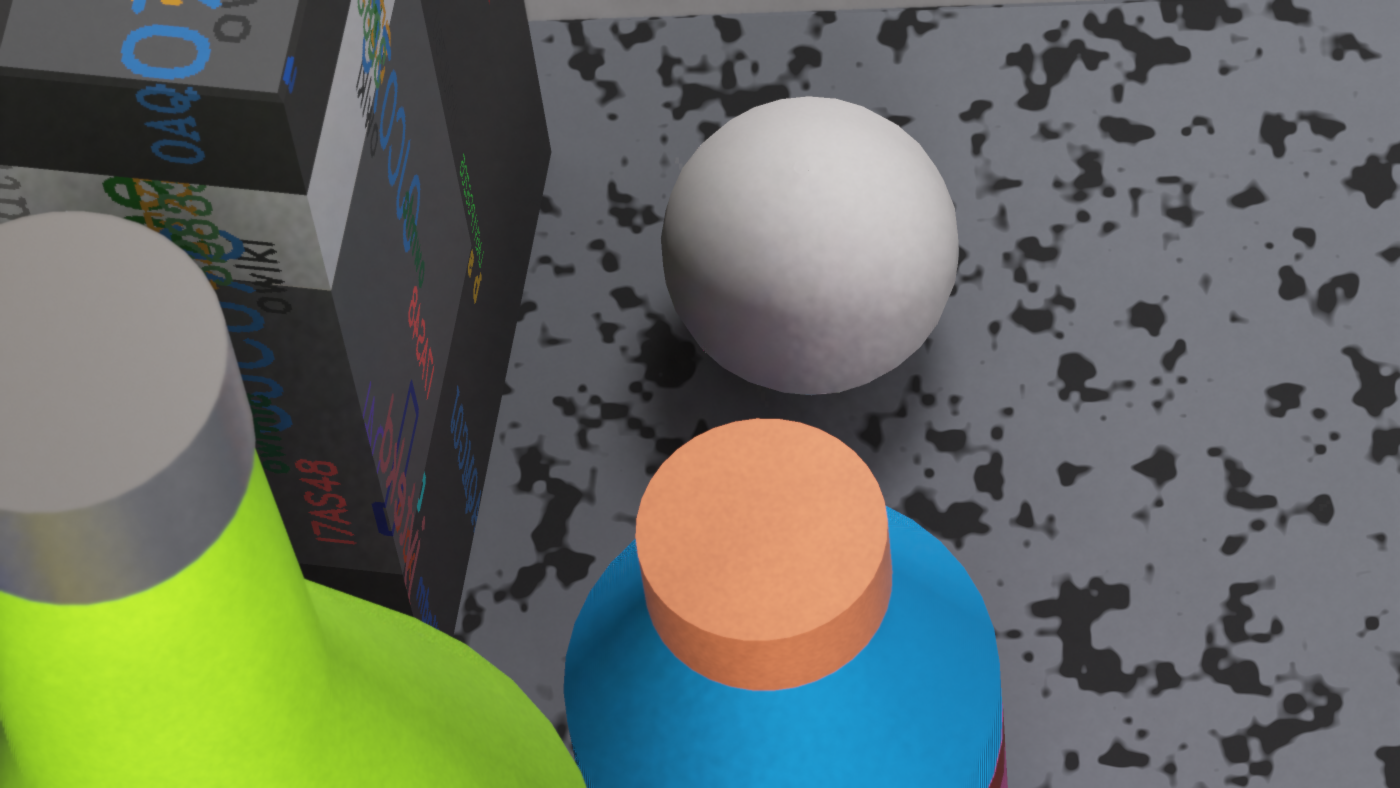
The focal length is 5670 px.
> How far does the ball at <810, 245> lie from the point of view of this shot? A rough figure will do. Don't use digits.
seven hundred ninety-three millimetres
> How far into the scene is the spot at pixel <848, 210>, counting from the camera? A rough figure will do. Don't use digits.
seven hundred ninety-four millimetres
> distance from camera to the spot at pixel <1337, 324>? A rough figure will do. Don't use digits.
eight hundred twenty-seven millimetres
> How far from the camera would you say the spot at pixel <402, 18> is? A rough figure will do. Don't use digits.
seven hundred thirty millimetres
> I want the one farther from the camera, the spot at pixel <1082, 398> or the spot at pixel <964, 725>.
the spot at pixel <1082, 398>
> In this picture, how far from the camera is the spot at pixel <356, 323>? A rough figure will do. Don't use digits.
seven hundred twenty-one millimetres
